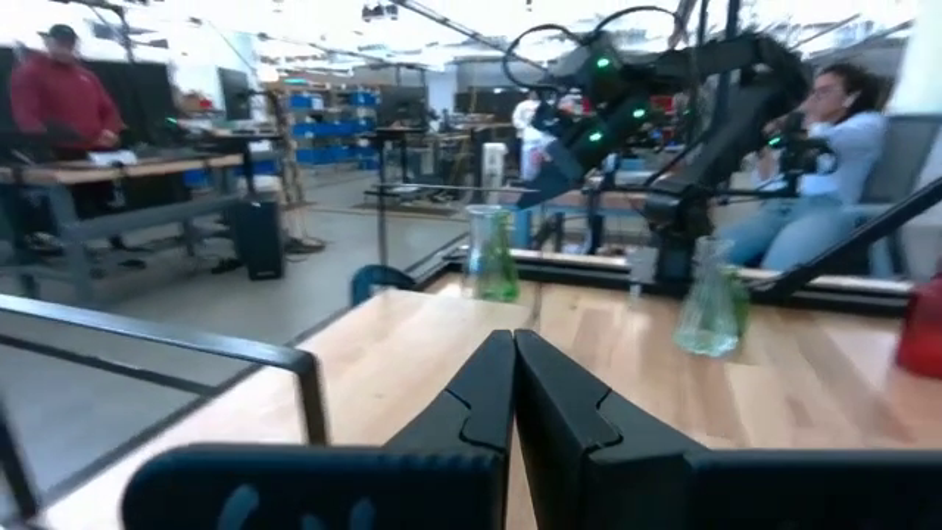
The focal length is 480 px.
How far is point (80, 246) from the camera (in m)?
2.804
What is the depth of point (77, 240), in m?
2.774
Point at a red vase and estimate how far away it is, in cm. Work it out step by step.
Position in the image: (920, 336)
Opposite edges: (919, 287), (919, 374)
Size in pixels = 374 − 287 = 87 px
Physical size ≈ 9.1 cm
Distance = focal length × physical size / size in pixels = 480 × 9.1 / 87 = 50.2 cm
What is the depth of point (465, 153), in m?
5.012
